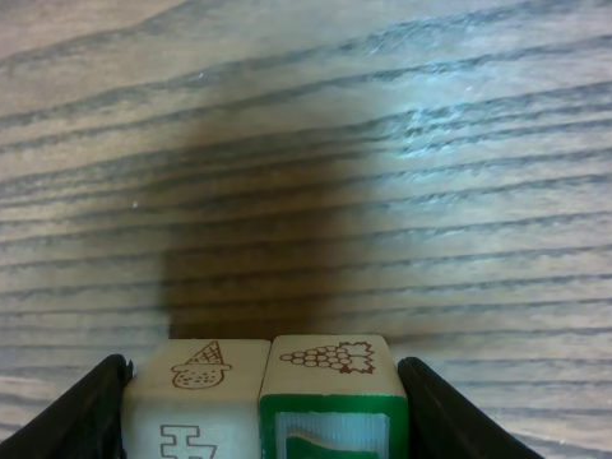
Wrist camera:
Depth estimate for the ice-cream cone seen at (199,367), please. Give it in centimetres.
Approx. 9.8 centimetres.
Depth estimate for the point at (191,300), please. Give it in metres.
Approx. 0.114 metres.
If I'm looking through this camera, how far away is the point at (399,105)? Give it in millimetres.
Approx. 105 millimetres.
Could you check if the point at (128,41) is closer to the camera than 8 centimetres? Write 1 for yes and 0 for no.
0
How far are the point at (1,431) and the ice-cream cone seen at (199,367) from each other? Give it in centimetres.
Approx. 8.1 centimetres.
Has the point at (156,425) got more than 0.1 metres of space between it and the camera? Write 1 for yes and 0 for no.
0
